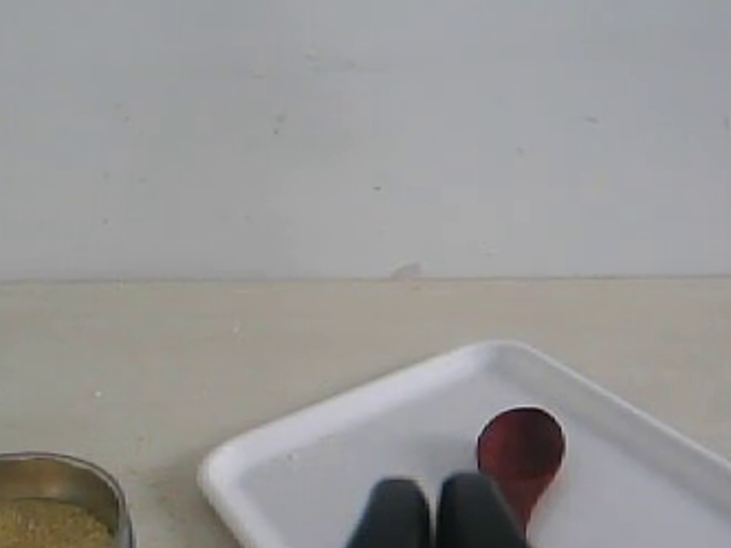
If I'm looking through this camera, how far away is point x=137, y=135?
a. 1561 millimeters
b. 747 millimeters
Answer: b. 747 millimeters
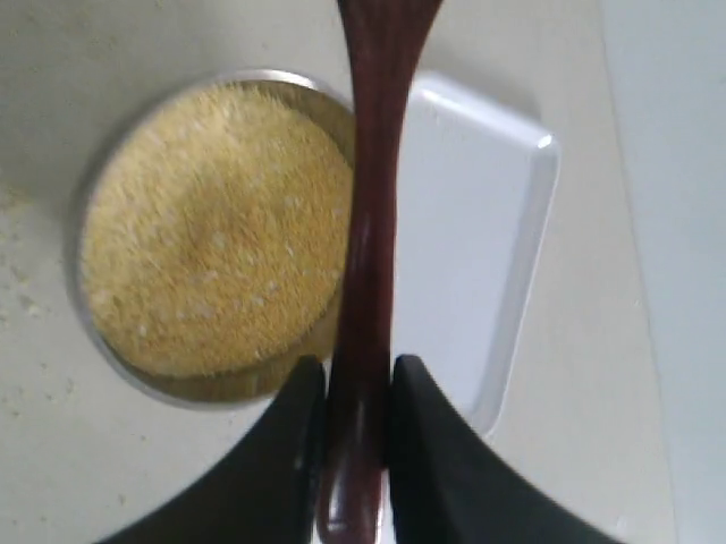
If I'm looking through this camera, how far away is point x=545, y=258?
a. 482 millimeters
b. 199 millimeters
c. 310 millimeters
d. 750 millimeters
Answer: a. 482 millimeters
